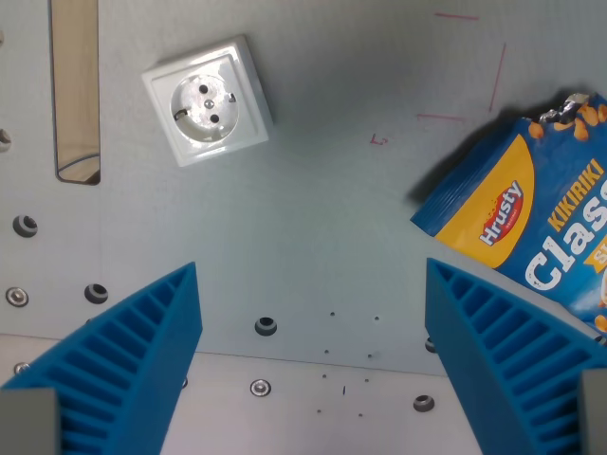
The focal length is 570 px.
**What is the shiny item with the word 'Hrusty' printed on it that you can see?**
It is a snack packet.

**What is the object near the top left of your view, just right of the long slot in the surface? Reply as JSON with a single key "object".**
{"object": "white power socket"}

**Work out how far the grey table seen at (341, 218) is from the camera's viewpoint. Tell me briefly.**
The camera sees the grey table seen at (341, 218) at a depth of 0.436 m.

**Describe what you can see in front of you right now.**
I'm looking down at a grey metal surface with several holes, a long rectangular slot and a few red pen marks. A white power socket lies toward the upper left, and a blue and yellow snack packet lies at the right edge. My two blue, ribbed gripper fingers are open at the lower left and lower right, with nothing between them.

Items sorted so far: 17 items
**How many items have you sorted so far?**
17 items

